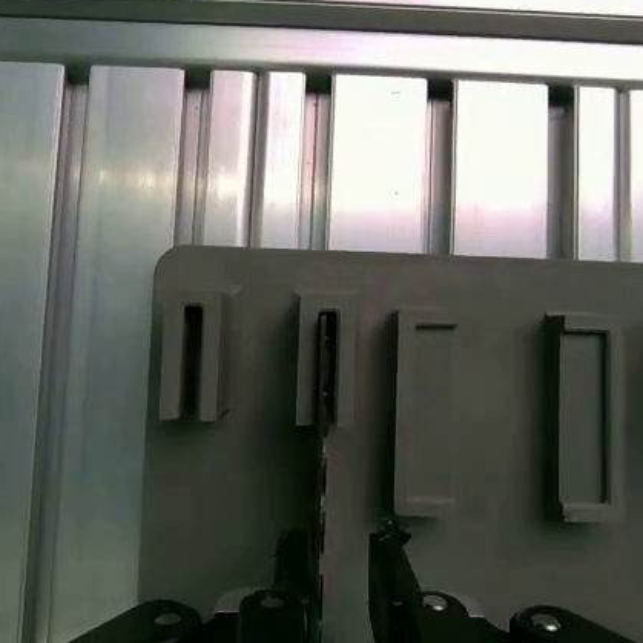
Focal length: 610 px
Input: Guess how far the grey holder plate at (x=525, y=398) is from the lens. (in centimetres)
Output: About 18.4 cm.
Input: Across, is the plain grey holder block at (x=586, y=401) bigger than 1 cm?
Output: Yes.
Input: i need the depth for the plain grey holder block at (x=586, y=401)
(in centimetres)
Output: About 17.5 cm.
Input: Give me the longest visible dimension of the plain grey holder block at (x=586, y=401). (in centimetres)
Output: About 5.9 cm.
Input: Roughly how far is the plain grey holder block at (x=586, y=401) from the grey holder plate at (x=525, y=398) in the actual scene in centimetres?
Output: About 1.7 cm.
